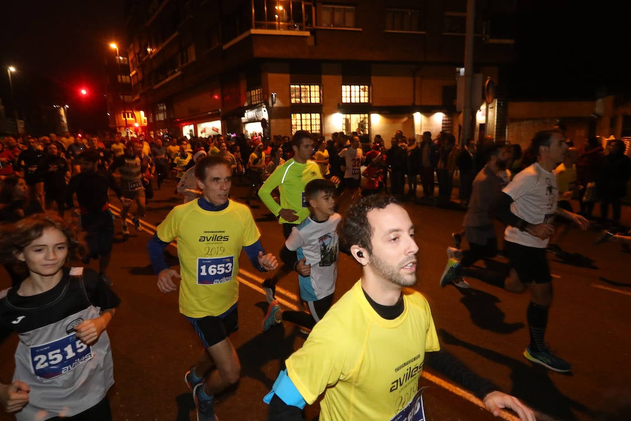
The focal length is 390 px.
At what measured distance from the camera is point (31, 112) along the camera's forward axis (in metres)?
72.3

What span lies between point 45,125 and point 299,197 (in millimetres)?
88592

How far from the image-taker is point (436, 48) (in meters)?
26.4

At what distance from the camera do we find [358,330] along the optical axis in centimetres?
164

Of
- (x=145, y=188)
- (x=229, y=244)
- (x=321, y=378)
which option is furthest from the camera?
(x=145, y=188)

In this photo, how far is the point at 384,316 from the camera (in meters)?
1.71

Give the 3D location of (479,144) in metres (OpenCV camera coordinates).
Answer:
(5.13, -2.06, 12.28)

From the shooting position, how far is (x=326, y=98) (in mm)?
25174

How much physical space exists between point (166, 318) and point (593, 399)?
186 inches

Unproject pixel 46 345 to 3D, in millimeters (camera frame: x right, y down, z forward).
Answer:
(-1467, 732, 2127)

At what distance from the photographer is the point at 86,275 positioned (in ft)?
7.74

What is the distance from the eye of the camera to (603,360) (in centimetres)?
409

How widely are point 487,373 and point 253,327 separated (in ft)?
8.75

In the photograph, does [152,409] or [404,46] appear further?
[404,46]

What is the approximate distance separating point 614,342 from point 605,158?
669cm

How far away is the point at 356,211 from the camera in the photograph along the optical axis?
1.75m

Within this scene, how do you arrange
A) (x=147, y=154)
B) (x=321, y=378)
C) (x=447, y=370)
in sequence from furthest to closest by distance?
(x=147, y=154) > (x=447, y=370) > (x=321, y=378)

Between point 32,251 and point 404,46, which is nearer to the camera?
point 32,251

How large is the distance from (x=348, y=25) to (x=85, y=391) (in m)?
26.1

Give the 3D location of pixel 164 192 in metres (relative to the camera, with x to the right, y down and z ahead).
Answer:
(-6.17, -0.73, 15.74)

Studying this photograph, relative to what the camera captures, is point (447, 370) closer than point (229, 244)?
Yes

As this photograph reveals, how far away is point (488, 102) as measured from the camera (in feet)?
39.1

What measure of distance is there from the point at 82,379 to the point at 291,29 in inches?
967
